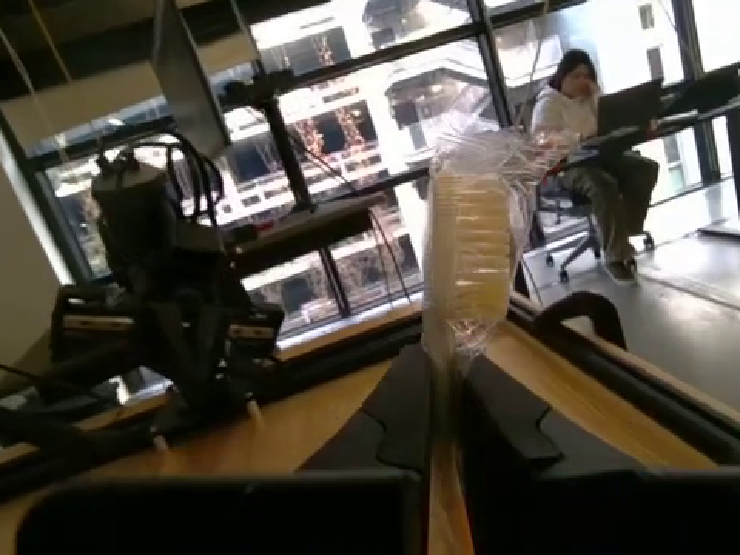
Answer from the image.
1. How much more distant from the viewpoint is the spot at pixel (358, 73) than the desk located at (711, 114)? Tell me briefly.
132 centimetres farther.
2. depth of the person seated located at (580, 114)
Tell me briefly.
281 centimetres or so.
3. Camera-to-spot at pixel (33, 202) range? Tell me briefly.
That's 329 centimetres.
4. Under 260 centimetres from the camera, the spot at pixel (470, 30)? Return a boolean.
False
